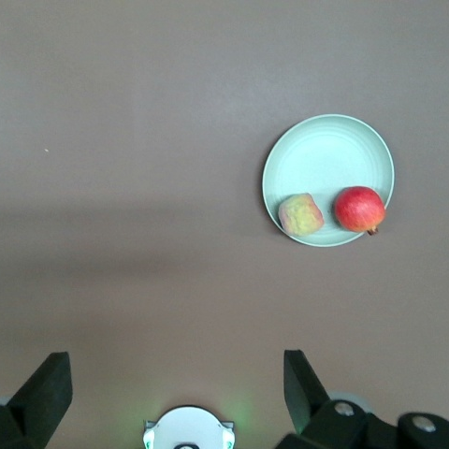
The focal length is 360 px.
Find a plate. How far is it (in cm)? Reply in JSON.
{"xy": [328, 153], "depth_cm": 62.5}
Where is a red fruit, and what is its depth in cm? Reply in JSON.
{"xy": [360, 212], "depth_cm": 58.2}
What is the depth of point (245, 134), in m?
0.622
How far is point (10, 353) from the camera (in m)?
0.718
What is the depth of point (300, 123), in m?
0.598
